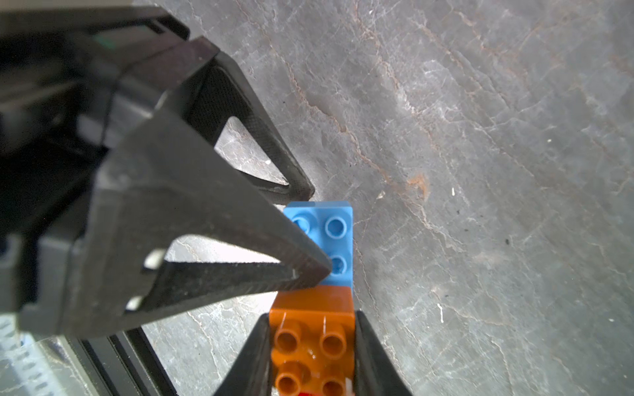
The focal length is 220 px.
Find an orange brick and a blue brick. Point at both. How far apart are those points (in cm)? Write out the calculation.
Orange brick: pixel (311, 315), depth ~ 8.1 cm
Blue brick: pixel (324, 219), depth ~ 9.8 cm
Offset across the image ~ 3.2 cm
Depth offset = 9.8 - 8.1 = 1.7 cm
Total distance = sqrt(offset across the image**2 + depth offset**2) = sqrt(3.2**2 + 1.7**2) = 3.6 cm
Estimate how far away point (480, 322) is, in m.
0.177
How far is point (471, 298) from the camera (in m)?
0.175
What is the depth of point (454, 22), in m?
0.155
